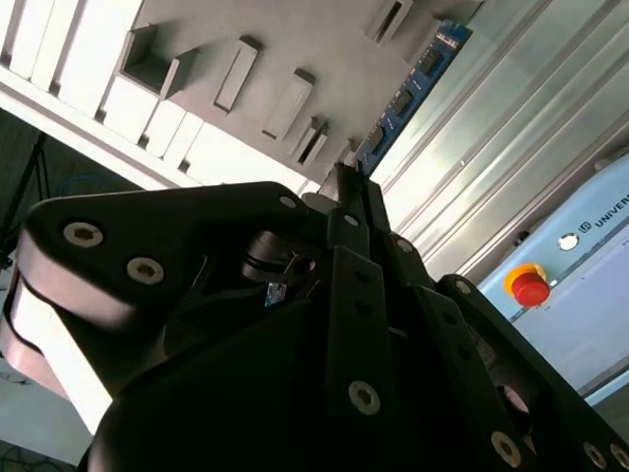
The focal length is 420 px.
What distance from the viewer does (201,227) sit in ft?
0.304

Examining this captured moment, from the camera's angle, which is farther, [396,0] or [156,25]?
[156,25]

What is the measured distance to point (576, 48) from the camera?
0.998 ft

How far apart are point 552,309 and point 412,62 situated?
0.267 meters

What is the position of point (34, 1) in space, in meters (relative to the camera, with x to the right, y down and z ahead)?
(-0.209, -0.175, 0.310)

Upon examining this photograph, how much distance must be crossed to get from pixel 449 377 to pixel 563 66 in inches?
12.80

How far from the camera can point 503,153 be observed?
351 mm

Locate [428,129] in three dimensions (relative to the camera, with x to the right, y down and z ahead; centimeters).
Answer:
(9.4, -8.8, 34.4)

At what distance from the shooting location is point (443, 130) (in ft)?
1.126

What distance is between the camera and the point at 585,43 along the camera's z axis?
0.991ft

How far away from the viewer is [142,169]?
379 millimetres

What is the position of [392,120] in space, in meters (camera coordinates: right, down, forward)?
(0.031, -0.046, 0.164)

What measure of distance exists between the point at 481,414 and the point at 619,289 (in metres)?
0.403

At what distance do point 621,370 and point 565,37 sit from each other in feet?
1.184

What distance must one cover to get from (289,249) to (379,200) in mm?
55

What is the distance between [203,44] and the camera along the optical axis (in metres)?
0.312

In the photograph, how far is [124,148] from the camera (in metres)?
0.367

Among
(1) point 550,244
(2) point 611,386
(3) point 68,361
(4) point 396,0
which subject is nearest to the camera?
(3) point 68,361

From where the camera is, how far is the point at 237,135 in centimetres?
34.9

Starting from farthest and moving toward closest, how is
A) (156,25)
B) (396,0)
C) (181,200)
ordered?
1. (156,25)
2. (396,0)
3. (181,200)

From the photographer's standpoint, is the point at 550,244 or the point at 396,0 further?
the point at 550,244

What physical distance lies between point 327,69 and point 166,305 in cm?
28.3

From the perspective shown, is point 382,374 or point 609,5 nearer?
point 382,374
